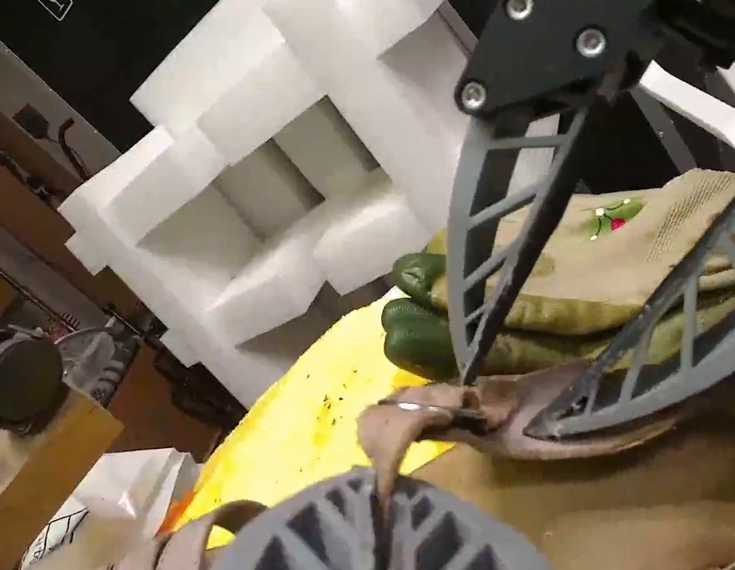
Measured from the camera, the spot at pixel (214, 210) is 1232 mm away.
In camera coordinates, the spot at pixel (171, 196) has a depth of 1030 mm.
The distance from the camera to the spot at pixel (289, 235) exceeds that to the spot at pixel (446, 183) by 366 mm.
The estimated depth of the spot at pixel (243, 216) from the camera is 1313 mm.
The range from the camera to the spot at pixel (154, 150) is 1139 mm.
